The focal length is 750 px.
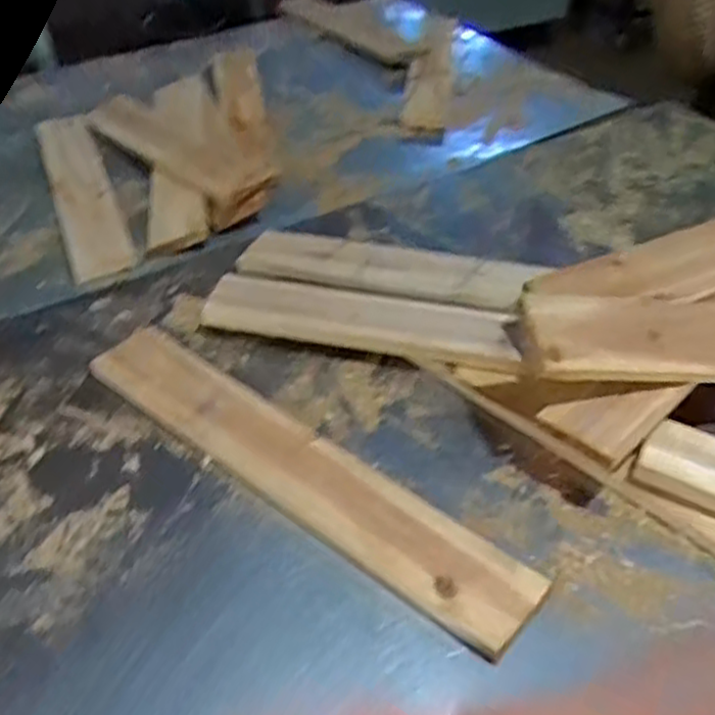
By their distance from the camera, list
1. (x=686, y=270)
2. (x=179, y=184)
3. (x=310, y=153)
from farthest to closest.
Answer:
(x=310, y=153) → (x=179, y=184) → (x=686, y=270)

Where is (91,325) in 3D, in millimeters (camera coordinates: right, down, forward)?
(-343, -41, 971)

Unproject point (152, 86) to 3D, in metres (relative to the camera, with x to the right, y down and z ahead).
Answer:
(-0.457, -0.605, 1.682)

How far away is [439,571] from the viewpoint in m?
0.65

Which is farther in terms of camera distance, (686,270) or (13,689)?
(686,270)

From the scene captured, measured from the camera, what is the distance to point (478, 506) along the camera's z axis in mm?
727

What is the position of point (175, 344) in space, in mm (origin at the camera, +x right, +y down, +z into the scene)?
(-214, -15, 886)

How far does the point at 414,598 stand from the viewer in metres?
0.65

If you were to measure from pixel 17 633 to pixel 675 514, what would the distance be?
59.2 centimetres

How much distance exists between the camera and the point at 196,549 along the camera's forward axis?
2.240 feet

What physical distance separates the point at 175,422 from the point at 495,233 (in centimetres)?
56.0

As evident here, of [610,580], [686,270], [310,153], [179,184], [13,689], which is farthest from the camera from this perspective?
[310,153]

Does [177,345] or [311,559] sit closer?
[311,559]

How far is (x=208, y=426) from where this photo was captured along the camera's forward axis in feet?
2.54

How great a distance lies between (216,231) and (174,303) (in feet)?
0.52

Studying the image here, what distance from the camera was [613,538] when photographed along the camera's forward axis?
2.286 ft

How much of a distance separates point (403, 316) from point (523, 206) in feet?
1.20

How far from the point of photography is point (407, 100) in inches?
57.92

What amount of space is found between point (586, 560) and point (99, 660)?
43.0cm

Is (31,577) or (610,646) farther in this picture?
(31,577)

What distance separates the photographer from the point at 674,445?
0.71 metres

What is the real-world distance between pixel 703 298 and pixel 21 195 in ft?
3.45

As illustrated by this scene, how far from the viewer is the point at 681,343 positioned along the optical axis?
0.75 m
